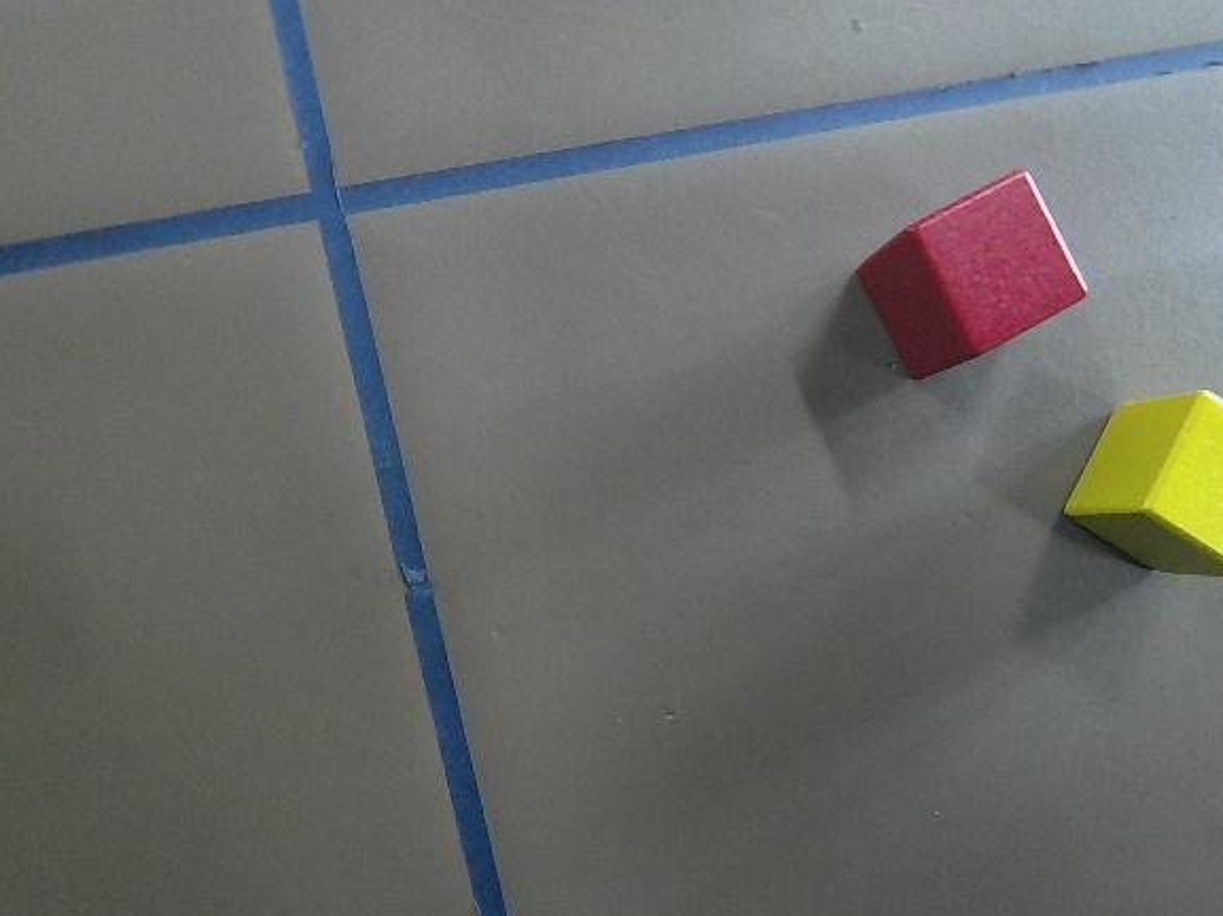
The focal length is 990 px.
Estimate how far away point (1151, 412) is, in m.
0.360
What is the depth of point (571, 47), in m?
0.356
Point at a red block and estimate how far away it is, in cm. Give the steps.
Position in the image: (984, 270)
Edge pixels: (936, 210), (1003, 340)
Span in the image = √((1003 - 936)² + (340 - 210)²) = 146 px
Physical span ≈ 4.8 cm
Depth = focal length · physical span / span in the image = 990 · 4.8 / 146 = 32.5 cm
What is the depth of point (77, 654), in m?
0.324
